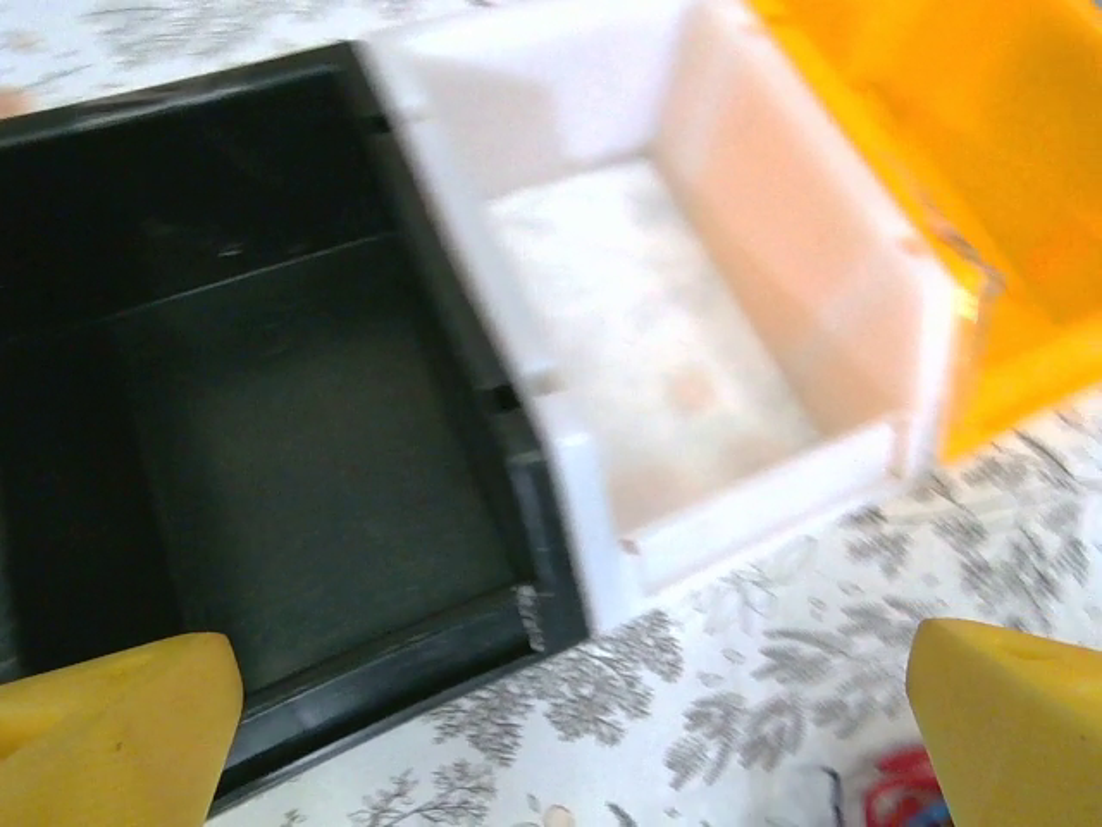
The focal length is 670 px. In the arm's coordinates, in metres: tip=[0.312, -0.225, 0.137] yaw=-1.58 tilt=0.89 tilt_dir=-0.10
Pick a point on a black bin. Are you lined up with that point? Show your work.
Black bin: pixel (312, 467)
Where the gripper would land if lowered straight down: (524, 695)
Offset right in the picture ≈ -0.072 m
Offset up in the picture ≈ 0.069 m
Picture right, in the arm's axes = (cos(yaw), sin(yaw)) = (cos(-1.58), sin(-1.58)) = (-0.009, -1.000)
Picture up, in the arm's axes = (-sin(yaw), cos(yaw)) = (1.000, -0.009)
Move = offset right · picture right + offset up · picture up = -0.072 · (-0.009, -1.000) + 0.069 · (1.000, -0.009) = (0.070, 0.071) m
Goal = tip + move = (0.312, -0.225) + (0.070, 0.071) = (0.382, -0.154) m
Distance to move = √(0.070² + 0.071²) = 0.100 m
Lined up (within 0.02 m)? 0.100 ≥ 0.02, so no
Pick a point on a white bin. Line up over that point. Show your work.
White bin: pixel (689, 345)
Where the gripper would land if lowered straight down: (524, 695)
Offset right in the picture ≈ 0.060 m
Offset up in the picture ≈ 0.122 m
Picture right, in the arm's axes = (cos(yaw), sin(yaw)) = (cos(-1.58), sin(-1.58)) = (-0.009, -1.000)
Picture up, in the arm's axes = (-sin(yaw), cos(yaw)) = (1.000, -0.009)
Move = offset right · picture right + offset up · picture up = 0.060 · (-0.009, -1.000) + 0.122 · (1.000, -0.009) = (0.121, -0.061) m
Goal = tip + move = (0.312, -0.225) + (0.121, -0.061) = (0.433, -0.286) m
Distance to move = √(0.121² + (-0.061)²) = 0.136 m
Already lined up (within 0.02 m)? 0.136 ≥ 0.02, so no
